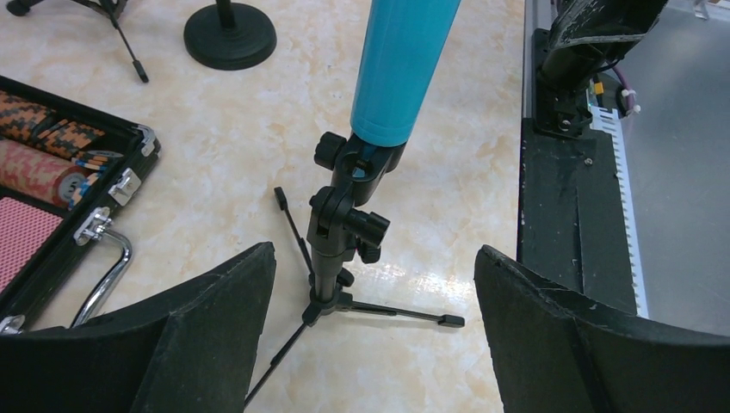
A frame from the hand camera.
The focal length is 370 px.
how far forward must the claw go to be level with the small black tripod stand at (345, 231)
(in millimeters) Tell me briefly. 19 mm along the approach axis.
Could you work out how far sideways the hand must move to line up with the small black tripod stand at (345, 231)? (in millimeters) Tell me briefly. 12 mm to the left, approximately.
